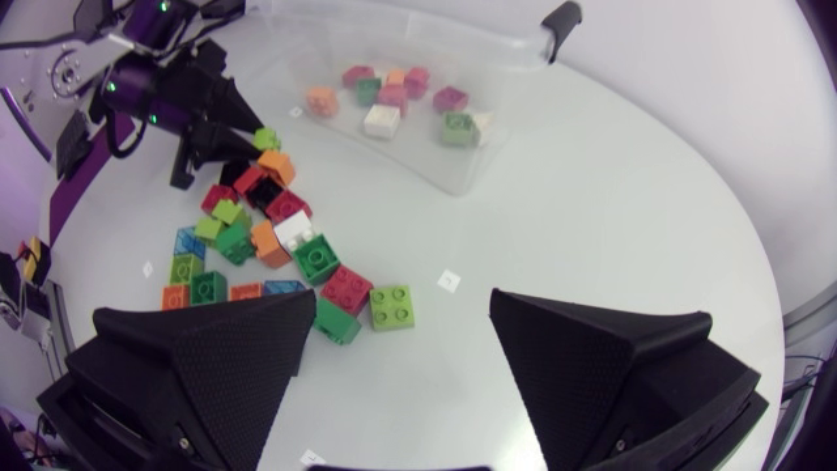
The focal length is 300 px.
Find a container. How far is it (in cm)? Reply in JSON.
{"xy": [335, 34], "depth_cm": 19.4}
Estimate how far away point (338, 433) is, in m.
0.19
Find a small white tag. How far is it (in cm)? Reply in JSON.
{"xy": [449, 281], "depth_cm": 24.9}
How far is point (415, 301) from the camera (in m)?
0.24
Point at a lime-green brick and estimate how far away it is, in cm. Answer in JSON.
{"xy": [187, 266], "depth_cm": 23.7}
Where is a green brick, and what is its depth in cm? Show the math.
Location: (390, 302)
Edges: (388, 286), (394, 329)
Apparent size = √((394 − 388)² + (329 − 286)²) = 43 px
Real size ≈ 3.4 cm
Distance from the camera = focal length × real size / apparent size = 300 × 3.4 / 43 = 23.7 cm
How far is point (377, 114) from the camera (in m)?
0.26
